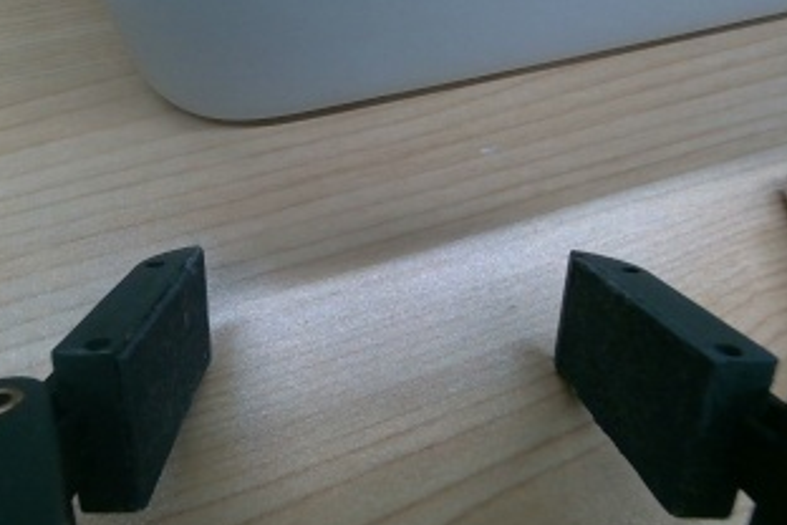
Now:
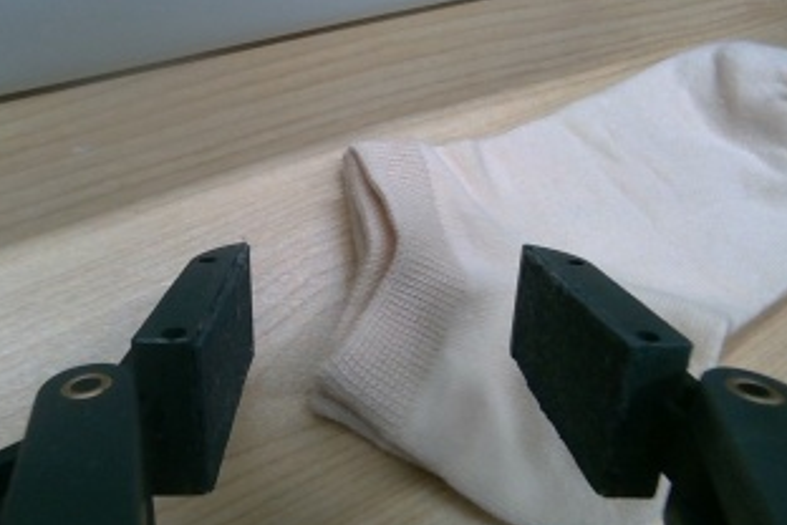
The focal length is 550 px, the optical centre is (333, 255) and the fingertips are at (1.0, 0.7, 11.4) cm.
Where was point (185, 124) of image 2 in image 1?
[589, 130]
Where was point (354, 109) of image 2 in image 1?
[776, 121]
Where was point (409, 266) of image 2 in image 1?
out of view
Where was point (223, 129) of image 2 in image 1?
[630, 138]
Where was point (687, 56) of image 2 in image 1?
out of view
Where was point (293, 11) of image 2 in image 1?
[707, 8]
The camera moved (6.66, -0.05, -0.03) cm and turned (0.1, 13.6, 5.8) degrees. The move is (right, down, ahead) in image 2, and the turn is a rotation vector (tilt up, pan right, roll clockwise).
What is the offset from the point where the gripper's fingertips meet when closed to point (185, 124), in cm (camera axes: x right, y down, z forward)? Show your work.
In image 1: (589, 130)
Lens distortion: small
With the camera's turn undone = (589, 130) rotated by (-0.1, -13.6, -5.8) degrees = (431, 123)
Disparity in x = 431 - 185 = 246 px
Pixels from centre = 431 - 333 = 98 px
Depth = (focal length · move right - pixels from centre · move ahead) / disparity = (550 · 6.66 - 98 · (-0.03)) / 246 = (3663 - (-2.94)) / 246 = 3665.94 / 246 = 14.9 cm
Right of the camera = (x - centre x) · depth / focal length = (185 - 333) · 14.9 / 550 = -4.0 cm
Down from the camera = (y - centre y) · depth / focal length = (124 - 255) · 14.9 / 550 = -3.5 cm
From the fingertips = (right, down, depth) - fingertips = (-4.0, -3.5, 14.9) - (1.0, 0.7, 11.4) = (-5.0, -4.2, 3.5) cm
Between the fingers? no
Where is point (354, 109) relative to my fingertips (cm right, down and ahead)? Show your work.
In image 1: (776, 121)
Lens distortion: small
With the camera's turn undone = (776, 121) rotated by (-0.1, -13.6, -5.8) degrees = (580, 108)
Disparity in x = 580 - 354 = 226 px
Pixels from centre = 580 - 333 = 247 px
Depth = (focal length · move right - pixels from centre · move ahead) / disparity = (550 · 6.66 - 247 · (-0.03)) / 226 = (3663 - (-7.41)) / 226 = 3670.41 / 226 = 16.2 cm
Right of the camera = (x - centre x) · depth / focal length = (354 - 333) · 16.2 / 550 = 0.6 cm
Down from the camera = (y - centre y) · depth / focal length = (109 - 255) · 16.2 / 550 = -4.3 cm
From the fingertips = (right, down, depth) - fingertips = (0.6, -4.3, 16.2) - (1.0, 0.7, 11.4) = (-0.4, -5.0, 4.8) cm
Between the fingers? no
